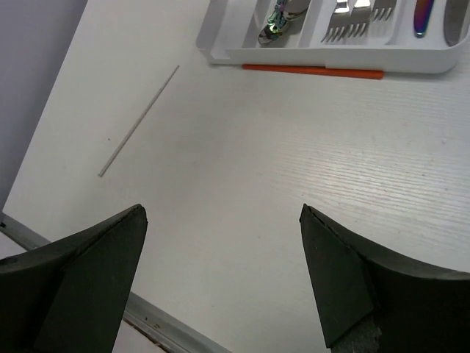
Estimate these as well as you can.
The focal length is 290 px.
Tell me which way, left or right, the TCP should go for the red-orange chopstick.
Easy: right.

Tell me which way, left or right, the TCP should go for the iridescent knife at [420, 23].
Easy: right.

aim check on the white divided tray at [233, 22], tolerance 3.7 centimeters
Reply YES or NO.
NO

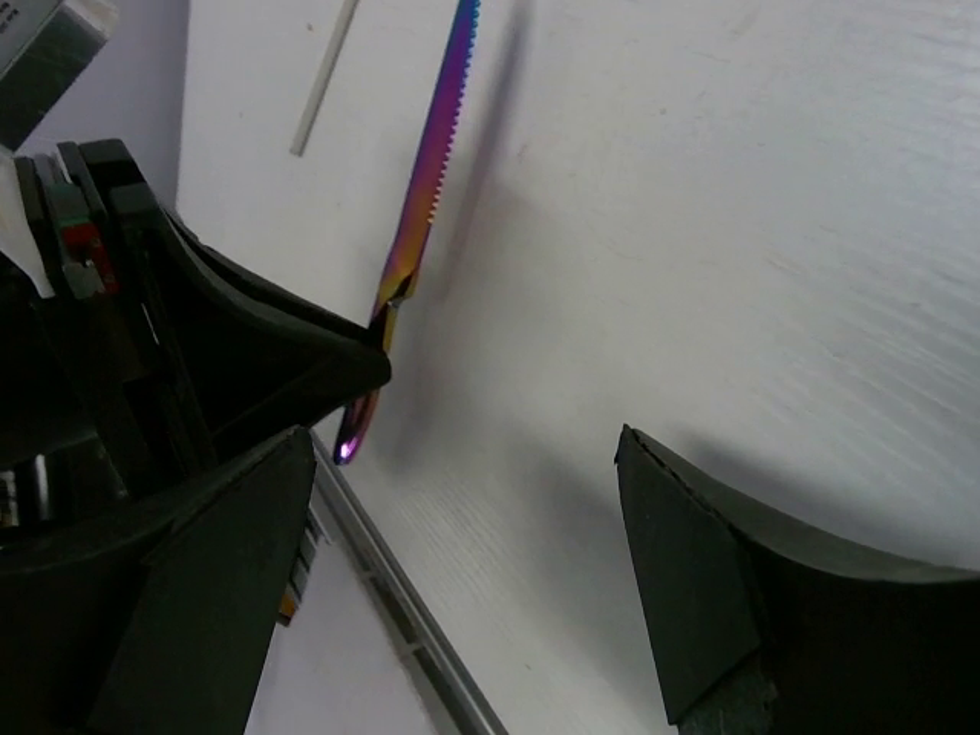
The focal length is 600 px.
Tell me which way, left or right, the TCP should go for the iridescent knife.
Easy: left.

